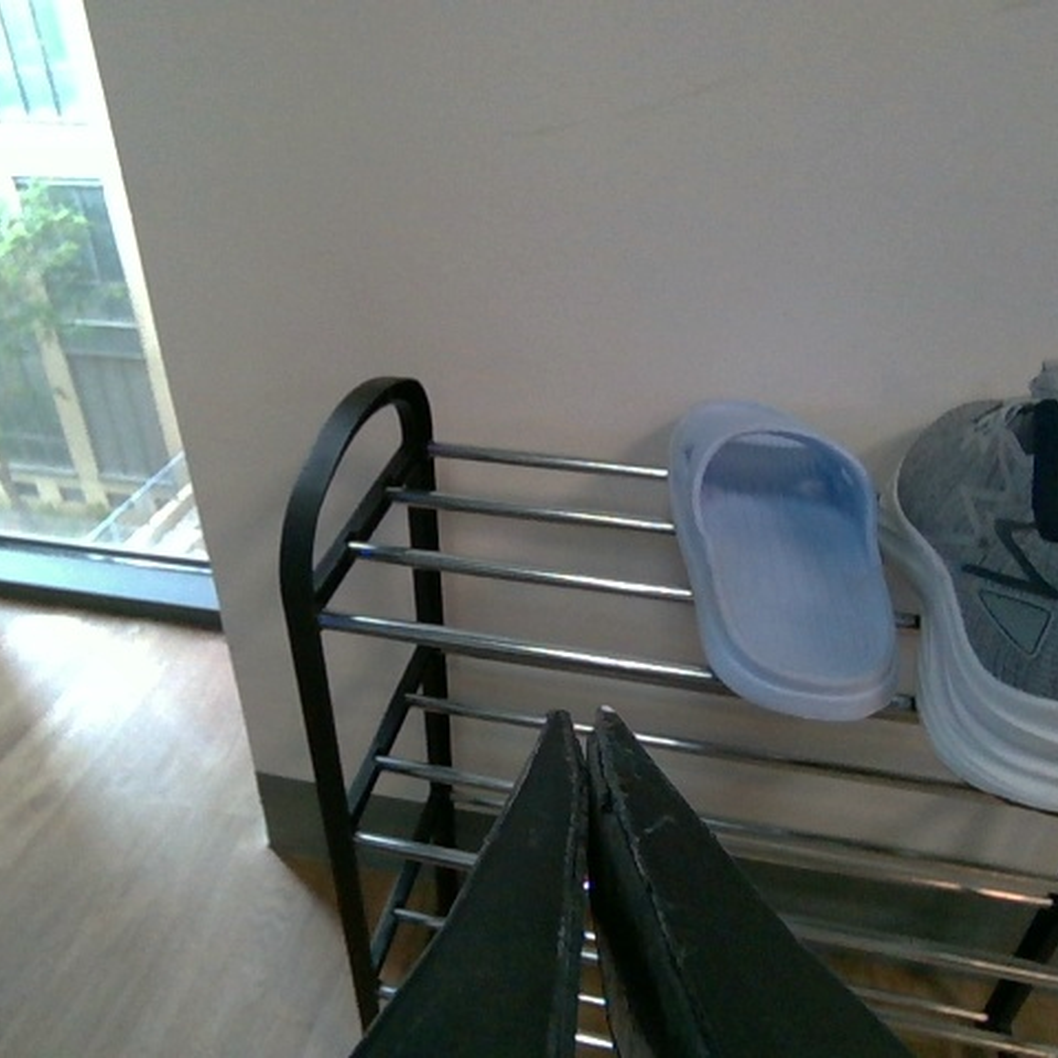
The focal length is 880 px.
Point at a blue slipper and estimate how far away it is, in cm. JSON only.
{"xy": [785, 565], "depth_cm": 40.7}
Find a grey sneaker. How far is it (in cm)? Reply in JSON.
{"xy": [1041, 594], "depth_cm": 29.0}
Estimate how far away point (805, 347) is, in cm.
49.2
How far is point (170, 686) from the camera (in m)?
1.19
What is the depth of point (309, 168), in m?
0.50
